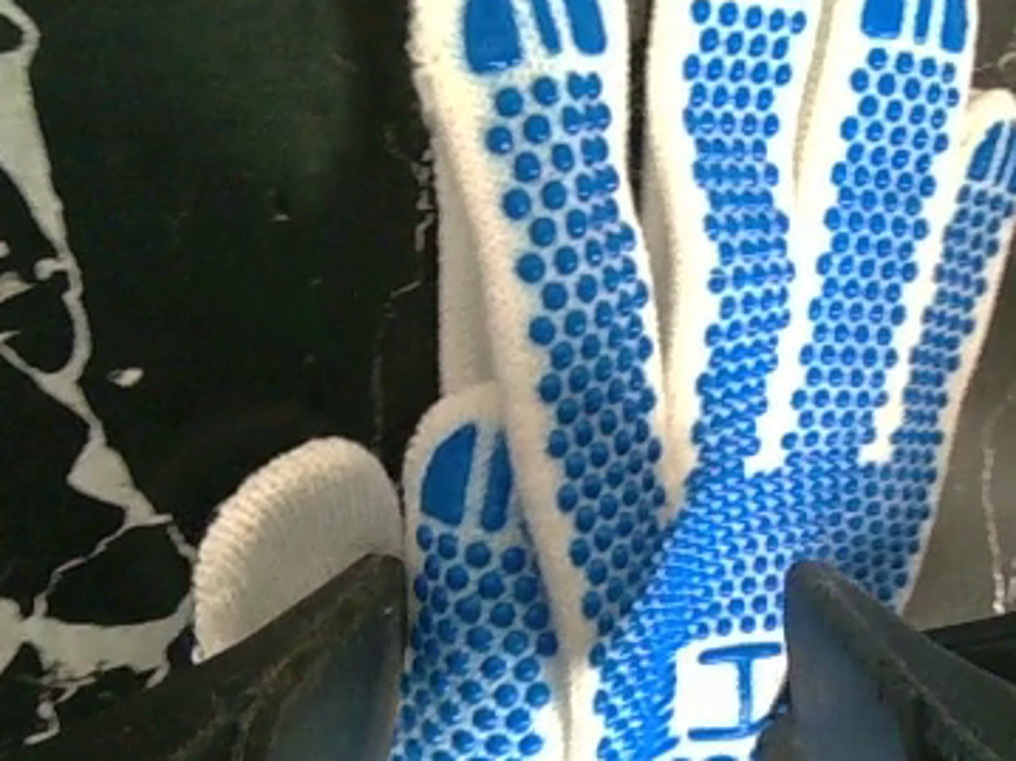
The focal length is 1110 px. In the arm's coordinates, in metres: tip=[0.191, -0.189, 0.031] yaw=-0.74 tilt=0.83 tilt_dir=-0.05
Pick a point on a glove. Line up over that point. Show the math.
Glove: pixel (672, 425)
Spot straight below the gripper: (592, 581)
Error right in the picture ≈ 0.016 m
Error up in the picture ≈ 0.018 m
Picture right, in the arm's axes = (cos(yaw), sin(yaw)) = (cos(-0.74), sin(-0.74)) = (0.738, -0.674)
Picture up, in the arm's axes = (-sin(yaw), cos(yaw)) = (0.674, 0.738)
Move = error right × picture right + error up × picture up = 0.016 × (0.738, -0.674) + 0.018 × (0.674, 0.738) = (0.024, 0.002) m
Goal = tip + move = (0.191, -0.189) + (0.024, 0.002) = (0.215, -0.187) m
Length of the move = √(0.024² + 0.002²) = 0.024 m
Already lined up (within 0.02 m)? 0.024 ≥ 0.02, so no
